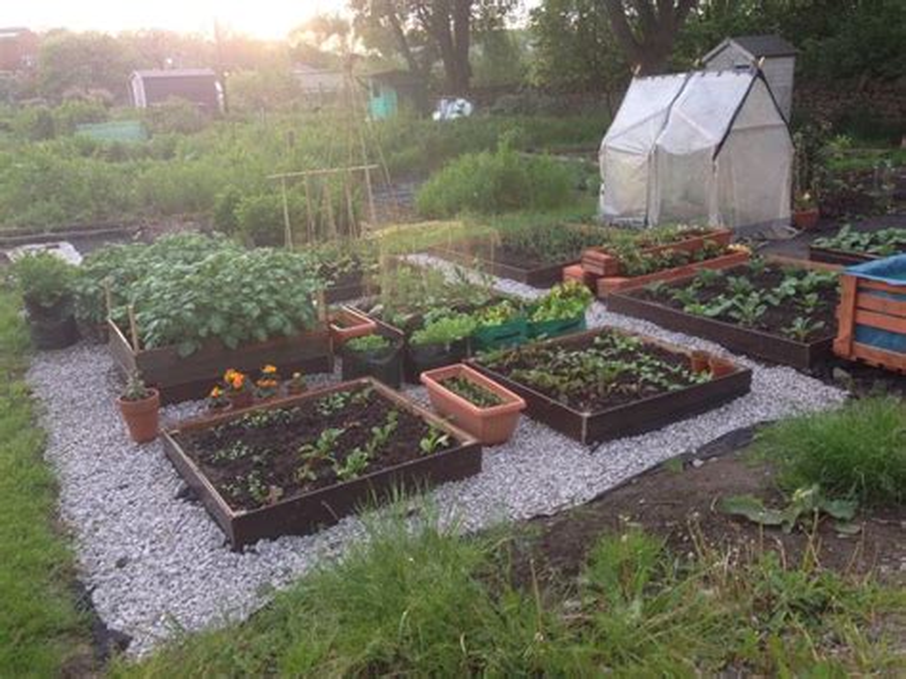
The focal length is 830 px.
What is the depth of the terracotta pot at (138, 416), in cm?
489.1
